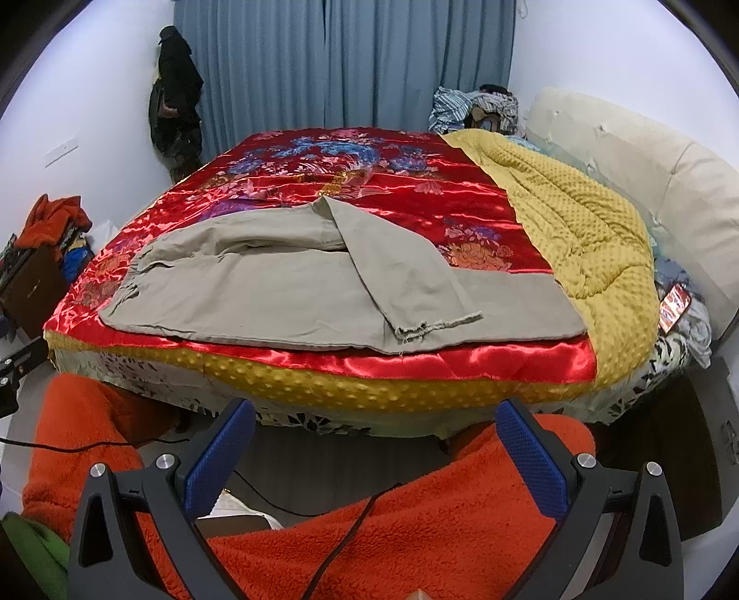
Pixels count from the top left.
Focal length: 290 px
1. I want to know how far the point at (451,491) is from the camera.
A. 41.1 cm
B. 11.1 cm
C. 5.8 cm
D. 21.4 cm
D
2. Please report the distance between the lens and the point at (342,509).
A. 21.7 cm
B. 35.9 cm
A
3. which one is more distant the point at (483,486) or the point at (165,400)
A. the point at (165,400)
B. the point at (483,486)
A
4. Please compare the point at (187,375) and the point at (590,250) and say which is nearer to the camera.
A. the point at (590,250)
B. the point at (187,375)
B
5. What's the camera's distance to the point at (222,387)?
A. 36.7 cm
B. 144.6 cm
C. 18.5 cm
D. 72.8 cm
A
